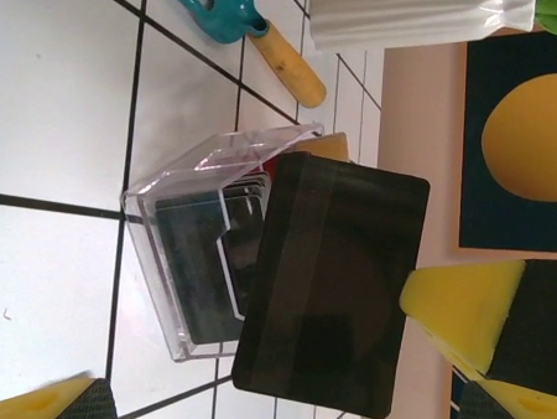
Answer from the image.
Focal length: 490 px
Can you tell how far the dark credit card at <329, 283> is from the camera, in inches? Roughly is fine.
Roughly 7 inches.
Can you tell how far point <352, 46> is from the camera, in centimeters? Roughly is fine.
Roughly 45 centimeters.
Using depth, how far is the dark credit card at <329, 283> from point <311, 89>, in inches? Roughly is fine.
Roughly 10 inches.
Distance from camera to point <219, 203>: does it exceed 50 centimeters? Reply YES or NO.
NO.
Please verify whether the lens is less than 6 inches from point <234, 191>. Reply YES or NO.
NO.
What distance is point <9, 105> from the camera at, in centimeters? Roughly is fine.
Roughly 18 centimeters.
